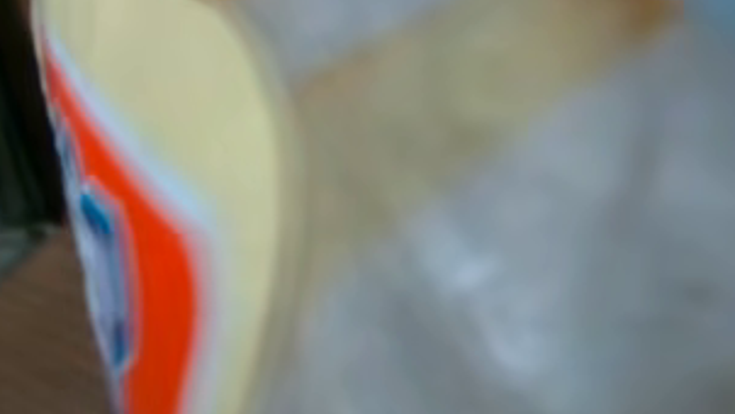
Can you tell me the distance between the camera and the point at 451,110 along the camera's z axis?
0.330ft

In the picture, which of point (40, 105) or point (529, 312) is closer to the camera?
point (529, 312)

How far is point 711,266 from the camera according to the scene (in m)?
0.088

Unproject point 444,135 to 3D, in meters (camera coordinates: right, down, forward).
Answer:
(0.010, -0.009, 0.100)

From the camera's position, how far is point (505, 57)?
10.0cm

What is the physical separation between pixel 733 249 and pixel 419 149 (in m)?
0.039

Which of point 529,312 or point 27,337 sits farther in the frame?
point 27,337

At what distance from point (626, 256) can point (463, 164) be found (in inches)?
0.88

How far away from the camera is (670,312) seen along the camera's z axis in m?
0.089

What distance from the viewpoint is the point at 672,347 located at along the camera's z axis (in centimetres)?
8.9

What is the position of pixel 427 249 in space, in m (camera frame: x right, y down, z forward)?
(0.007, 0.005, 0.098)

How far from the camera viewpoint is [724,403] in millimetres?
87

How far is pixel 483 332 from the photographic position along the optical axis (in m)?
0.094

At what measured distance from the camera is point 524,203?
9.5cm

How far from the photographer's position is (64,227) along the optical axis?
165 mm

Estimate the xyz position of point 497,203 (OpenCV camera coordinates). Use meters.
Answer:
(0.016, 0.000, 0.096)

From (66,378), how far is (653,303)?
12.6 centimetres

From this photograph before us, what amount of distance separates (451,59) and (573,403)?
0.045 m

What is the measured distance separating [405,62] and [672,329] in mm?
47

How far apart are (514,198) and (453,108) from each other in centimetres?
1.4
